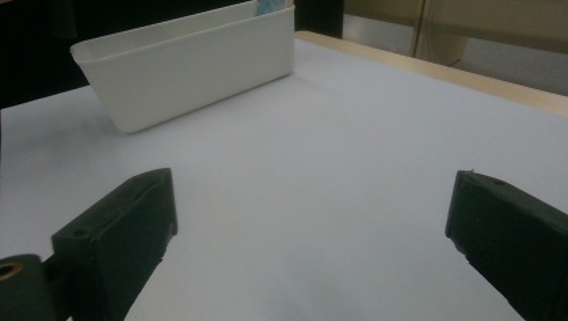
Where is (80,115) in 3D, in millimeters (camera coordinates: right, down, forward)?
(-284, -63, 408)

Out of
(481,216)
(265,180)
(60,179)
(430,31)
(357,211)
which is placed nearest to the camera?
(481,216)

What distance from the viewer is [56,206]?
0.272 meters

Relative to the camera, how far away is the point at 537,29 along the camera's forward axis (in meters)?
1.253

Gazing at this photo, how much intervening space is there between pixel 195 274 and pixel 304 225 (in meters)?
0.086

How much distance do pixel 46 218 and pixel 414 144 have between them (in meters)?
0.350

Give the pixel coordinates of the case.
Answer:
[271, 3]

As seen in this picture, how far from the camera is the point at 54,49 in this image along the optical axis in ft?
1.805

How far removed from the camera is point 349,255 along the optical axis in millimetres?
206

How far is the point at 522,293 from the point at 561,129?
0.316 m

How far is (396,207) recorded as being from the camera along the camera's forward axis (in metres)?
0.235

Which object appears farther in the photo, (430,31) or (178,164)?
(430,31)

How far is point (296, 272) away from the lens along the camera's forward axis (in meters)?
0.199

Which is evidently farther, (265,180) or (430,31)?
(430,31)

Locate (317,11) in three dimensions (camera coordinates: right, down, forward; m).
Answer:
(0.126, -0.555, 1.091)

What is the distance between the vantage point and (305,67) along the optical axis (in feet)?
1.544

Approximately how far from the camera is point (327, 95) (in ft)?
1.287

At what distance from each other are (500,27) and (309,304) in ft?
5.485
